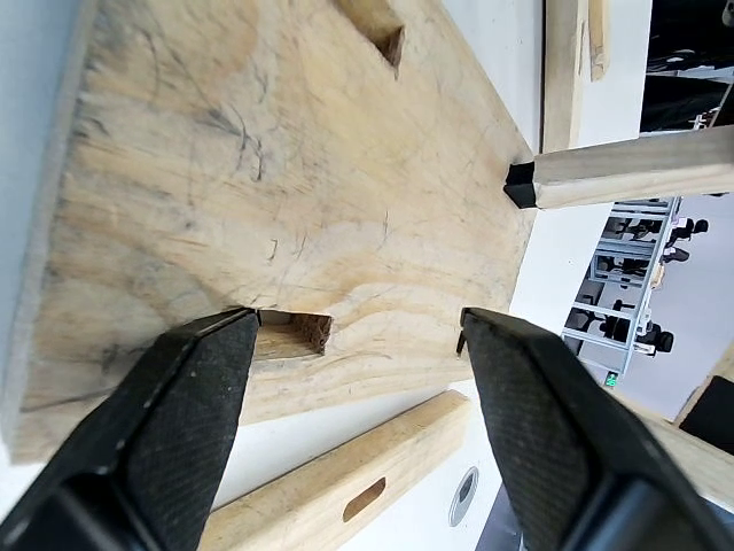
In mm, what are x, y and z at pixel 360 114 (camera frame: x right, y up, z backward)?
(-1, 50, -95)

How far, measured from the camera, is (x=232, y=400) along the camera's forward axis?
81 mm

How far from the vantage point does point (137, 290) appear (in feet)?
0.235

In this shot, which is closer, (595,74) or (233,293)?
(233,293)

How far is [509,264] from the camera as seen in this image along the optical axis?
0.212 m

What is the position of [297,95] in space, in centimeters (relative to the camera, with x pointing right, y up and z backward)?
(-1.5, 4.7, -8.1)

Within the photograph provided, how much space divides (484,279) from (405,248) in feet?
0.266

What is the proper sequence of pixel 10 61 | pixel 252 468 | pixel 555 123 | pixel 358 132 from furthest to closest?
pixel 555 123
pixel 252 468
pixel 358 132
pixel 10 61

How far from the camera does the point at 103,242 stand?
0.214 ft

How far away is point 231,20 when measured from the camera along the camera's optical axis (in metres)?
0.069

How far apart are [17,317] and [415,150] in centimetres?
11.1

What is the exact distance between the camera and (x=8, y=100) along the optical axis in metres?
0.064

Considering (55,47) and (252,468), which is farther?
(252,468)

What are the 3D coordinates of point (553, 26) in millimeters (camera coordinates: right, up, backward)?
(118, 168, -215)

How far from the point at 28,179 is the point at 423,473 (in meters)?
0.217

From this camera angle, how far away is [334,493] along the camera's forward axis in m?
0.141

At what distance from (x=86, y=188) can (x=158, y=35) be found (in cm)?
3.0

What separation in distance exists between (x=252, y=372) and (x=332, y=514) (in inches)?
3.33

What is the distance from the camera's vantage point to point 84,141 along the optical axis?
59mm

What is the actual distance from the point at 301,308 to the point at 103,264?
0.048m

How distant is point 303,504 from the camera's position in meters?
0.130

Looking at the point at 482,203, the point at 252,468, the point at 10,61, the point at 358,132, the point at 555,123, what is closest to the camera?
the point at 10,61

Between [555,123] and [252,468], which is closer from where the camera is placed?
[252,468]
